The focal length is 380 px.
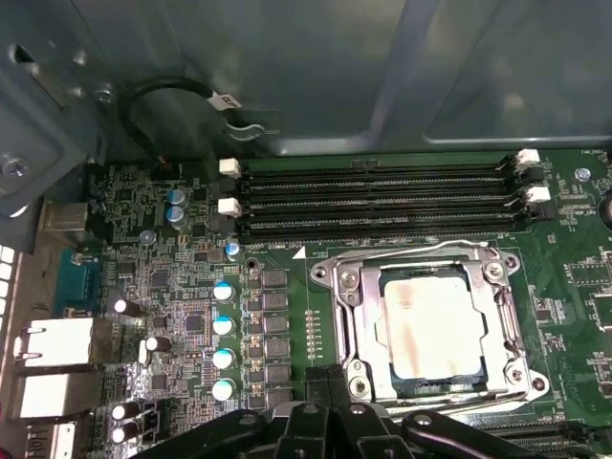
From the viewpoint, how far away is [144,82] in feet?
0.460

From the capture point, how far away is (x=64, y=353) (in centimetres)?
13.7

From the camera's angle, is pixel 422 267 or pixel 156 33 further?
pixel 422 267

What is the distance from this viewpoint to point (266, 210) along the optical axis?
185mm

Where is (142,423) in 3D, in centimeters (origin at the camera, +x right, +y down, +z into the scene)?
(-6.3, 7.4, 14.8)

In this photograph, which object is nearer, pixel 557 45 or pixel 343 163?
pixel 557 45

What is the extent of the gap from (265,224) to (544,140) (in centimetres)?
15.6

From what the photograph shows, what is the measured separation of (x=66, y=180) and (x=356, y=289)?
0.466ft

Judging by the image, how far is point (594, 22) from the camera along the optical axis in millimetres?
130

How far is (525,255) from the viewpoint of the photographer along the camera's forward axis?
0.615 feet

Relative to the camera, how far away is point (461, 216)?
0.625 ft

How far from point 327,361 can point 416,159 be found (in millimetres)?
113

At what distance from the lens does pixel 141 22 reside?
0.120 m

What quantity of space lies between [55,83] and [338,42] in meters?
0.095

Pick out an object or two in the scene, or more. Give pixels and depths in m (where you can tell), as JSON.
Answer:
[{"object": "black cable", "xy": [187, 83]}, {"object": "cpu cover", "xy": [421, 261], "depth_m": 0.180}]

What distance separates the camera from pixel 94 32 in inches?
4.76

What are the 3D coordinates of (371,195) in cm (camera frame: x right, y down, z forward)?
(3.4, -1.9, 19.0)
